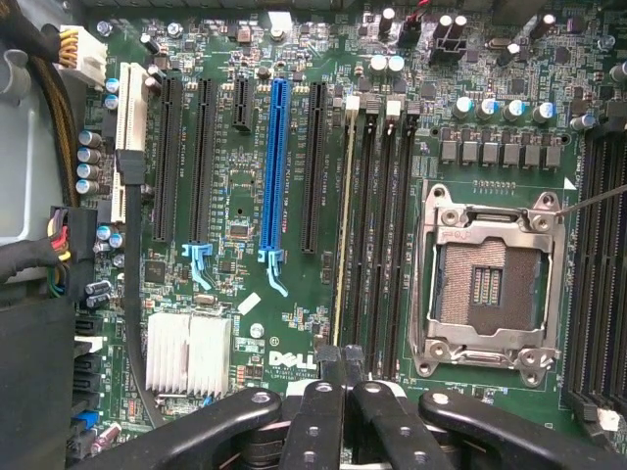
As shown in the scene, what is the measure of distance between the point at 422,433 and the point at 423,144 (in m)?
0.158

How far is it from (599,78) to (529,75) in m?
0.034

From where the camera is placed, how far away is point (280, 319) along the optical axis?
0.215m

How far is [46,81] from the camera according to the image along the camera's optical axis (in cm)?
19.5

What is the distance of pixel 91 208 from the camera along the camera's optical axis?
0.223m

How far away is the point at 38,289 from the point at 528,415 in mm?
273

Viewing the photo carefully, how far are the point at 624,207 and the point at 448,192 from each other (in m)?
0.089

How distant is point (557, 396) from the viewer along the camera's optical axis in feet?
0.666

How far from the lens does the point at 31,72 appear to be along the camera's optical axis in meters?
0.192

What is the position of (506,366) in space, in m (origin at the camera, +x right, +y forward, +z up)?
(0.102, 0.200, -0.066)

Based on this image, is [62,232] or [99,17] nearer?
[62,232]

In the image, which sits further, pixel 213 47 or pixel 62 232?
pixel 213 47

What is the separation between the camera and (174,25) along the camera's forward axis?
21.4cm

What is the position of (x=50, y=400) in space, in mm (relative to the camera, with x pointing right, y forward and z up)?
(-128, 186, -79)

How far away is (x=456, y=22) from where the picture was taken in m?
0.192

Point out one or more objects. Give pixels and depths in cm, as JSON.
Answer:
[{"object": "seated ram", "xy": [344, 211], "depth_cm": 19.5}]

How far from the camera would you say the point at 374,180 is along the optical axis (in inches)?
8.15
